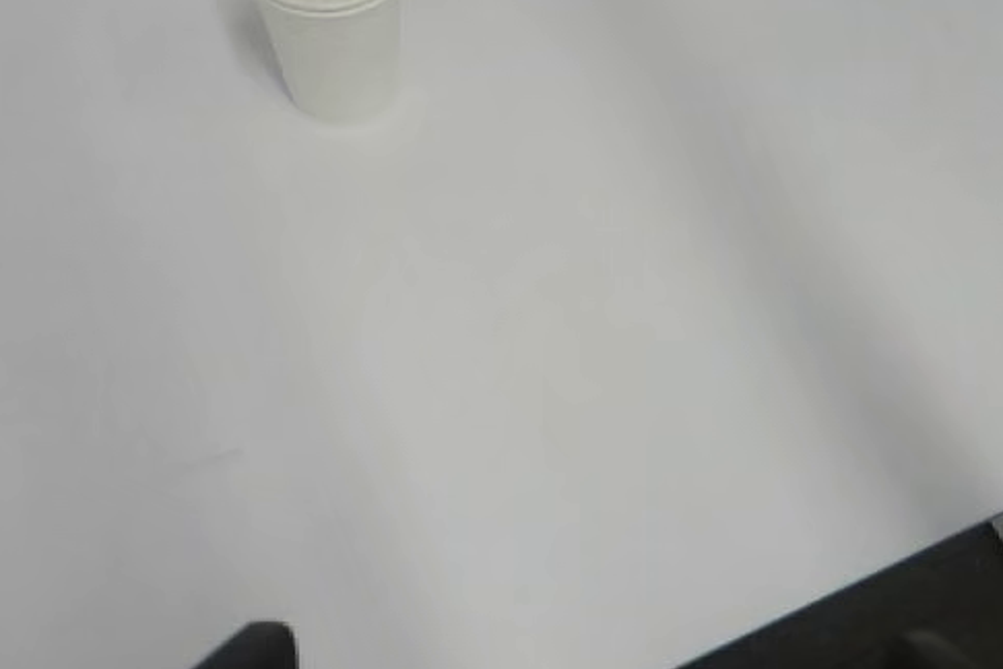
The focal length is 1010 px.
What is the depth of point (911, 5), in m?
0.554
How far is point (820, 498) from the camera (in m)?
0.425
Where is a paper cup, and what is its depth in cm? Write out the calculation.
Position in the image: (331, 27)
Edge pixels: (267, 34), (399, 34)
Apparent size = 399 - 267 = 132 px
Actual size ~ 5.4 cm
Distance from the camera = focal length * actual size / apparent size = 1010 * 5.4 / 132 = 41.3 cm
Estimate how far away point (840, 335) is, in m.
0.460
